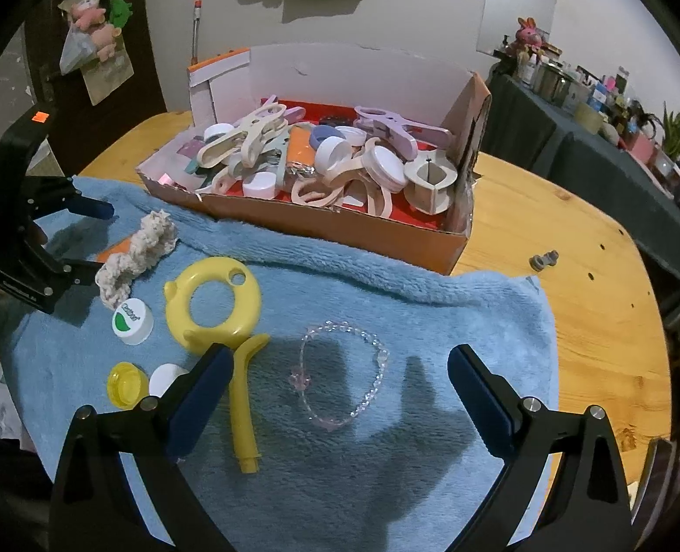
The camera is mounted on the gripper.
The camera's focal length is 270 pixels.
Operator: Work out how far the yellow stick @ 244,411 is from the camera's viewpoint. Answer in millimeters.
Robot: approximately 116mm
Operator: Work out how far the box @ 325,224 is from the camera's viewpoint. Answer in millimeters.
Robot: approximately 151mm
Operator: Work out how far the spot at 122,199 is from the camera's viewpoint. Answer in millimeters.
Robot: approximately 219mm
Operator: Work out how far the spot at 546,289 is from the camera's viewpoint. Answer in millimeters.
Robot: approximately 180mm
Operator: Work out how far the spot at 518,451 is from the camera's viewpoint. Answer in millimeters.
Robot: approximately 47mm
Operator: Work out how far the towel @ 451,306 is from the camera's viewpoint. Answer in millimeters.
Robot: approximately 165mm
